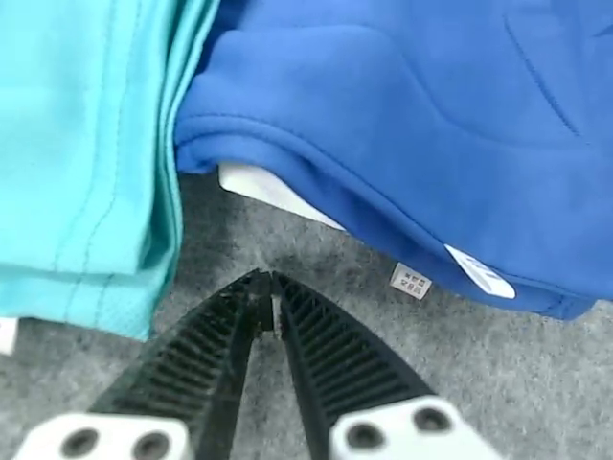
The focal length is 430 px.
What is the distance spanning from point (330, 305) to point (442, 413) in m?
0.043

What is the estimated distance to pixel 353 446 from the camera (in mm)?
75

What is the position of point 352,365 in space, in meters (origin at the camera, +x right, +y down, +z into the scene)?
(0.011, 0.030, 0.094)

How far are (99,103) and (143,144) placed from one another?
19mm

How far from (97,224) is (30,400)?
60mm

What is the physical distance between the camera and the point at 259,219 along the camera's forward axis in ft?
0.511

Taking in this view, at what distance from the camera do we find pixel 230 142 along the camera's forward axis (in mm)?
117

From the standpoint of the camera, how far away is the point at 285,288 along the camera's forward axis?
0.127 metres

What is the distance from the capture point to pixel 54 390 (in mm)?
135

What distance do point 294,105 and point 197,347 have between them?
0.212 ft

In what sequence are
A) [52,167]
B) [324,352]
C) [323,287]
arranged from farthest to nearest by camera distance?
[323,287]
[52,167]
[324,352]

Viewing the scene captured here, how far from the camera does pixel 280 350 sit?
5.96 inches

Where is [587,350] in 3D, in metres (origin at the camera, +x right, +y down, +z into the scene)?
(0.121, 0.053, 0.184)

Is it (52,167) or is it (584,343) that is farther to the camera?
(584,343)

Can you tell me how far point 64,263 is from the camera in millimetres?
123

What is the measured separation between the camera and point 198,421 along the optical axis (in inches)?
3.12

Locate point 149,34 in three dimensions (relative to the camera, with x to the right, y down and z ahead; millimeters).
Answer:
(-41, -52, 119)

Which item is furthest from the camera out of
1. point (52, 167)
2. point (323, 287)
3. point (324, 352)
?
point (323, 287)

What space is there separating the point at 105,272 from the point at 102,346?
32mm

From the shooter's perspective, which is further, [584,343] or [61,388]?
[584,343]

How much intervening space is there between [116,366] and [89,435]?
0.231 feet

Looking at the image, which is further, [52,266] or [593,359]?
[593,359]

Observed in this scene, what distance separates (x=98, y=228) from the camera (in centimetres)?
12.3
